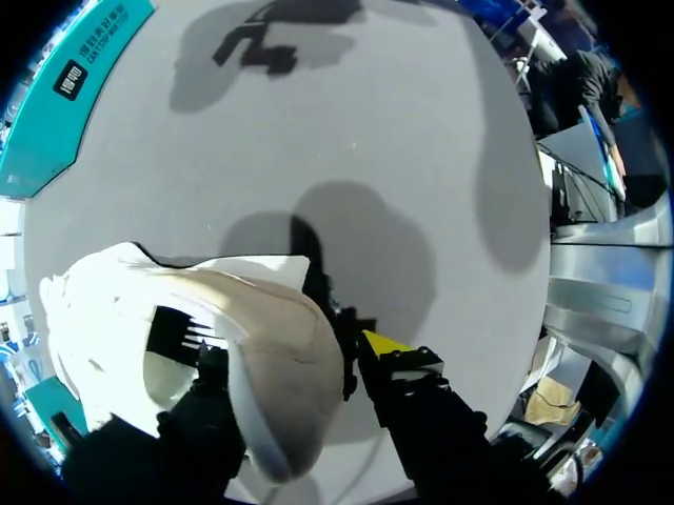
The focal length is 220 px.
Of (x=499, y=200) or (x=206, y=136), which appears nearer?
(x=206, y=136)

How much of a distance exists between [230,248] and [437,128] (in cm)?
19.5

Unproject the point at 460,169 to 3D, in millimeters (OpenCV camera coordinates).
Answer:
(113, -70, 159)

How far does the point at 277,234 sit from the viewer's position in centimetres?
15.0

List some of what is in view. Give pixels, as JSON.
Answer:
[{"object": "shoe", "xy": [264, 359]}]

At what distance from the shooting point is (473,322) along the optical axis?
0.541 feet

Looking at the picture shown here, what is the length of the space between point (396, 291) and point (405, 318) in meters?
0.023

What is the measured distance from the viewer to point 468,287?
163 mm

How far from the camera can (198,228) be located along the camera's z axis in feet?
0.476

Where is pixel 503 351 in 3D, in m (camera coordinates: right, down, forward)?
(0.192, 0.111, 0.171)

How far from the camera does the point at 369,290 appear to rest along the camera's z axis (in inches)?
6.16

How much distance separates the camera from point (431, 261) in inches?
6.27

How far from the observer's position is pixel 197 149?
14.2 centimetres

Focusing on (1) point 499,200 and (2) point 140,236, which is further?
(1) point 499,200

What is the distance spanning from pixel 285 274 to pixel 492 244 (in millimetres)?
179

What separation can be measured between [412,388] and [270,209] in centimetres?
13.5

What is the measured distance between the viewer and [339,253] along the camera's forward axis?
0.154 m
